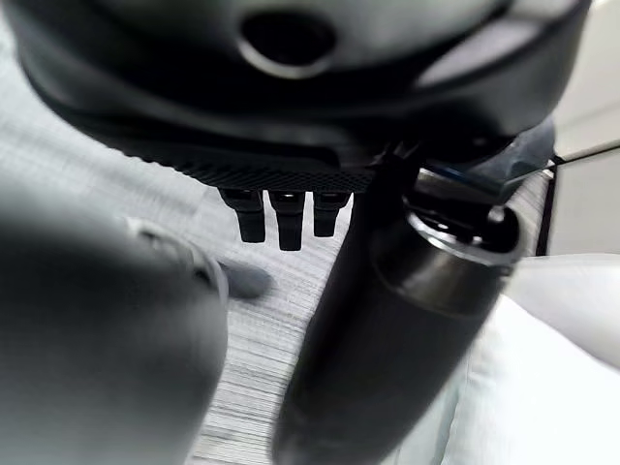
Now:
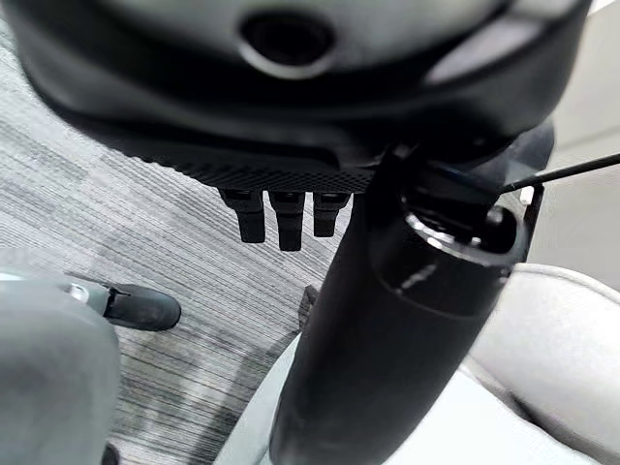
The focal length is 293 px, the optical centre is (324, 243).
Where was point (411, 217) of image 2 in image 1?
on the gripper
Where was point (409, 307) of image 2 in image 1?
on the gripper
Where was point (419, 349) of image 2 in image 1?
on the gripper
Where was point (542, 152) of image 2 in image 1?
on the gripper
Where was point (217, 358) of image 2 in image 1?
hidden
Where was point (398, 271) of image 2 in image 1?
on the gripper
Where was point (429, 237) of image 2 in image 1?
on the gripper
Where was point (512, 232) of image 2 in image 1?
on the gripper
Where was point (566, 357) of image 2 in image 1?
out of view
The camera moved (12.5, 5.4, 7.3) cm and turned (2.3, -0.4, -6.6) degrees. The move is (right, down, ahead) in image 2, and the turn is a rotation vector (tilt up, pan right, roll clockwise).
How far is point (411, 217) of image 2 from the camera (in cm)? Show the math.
Same point in image 1: it moves with the camera, so can't triangulate
Depth by eye ≈ 6.1 cm
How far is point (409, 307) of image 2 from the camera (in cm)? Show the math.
Same point in image 1: it moves with the camera, so can't triangulate
Depth by eye ≈ 6.4 cm
